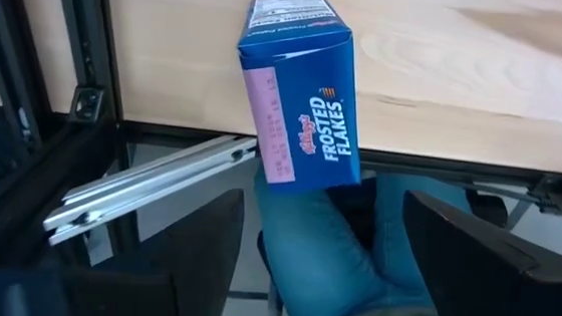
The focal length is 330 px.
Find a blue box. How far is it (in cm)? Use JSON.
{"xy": [294, 44], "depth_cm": 11.6}
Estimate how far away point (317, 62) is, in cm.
11.9
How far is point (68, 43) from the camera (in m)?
0.229
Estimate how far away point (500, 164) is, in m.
0.309
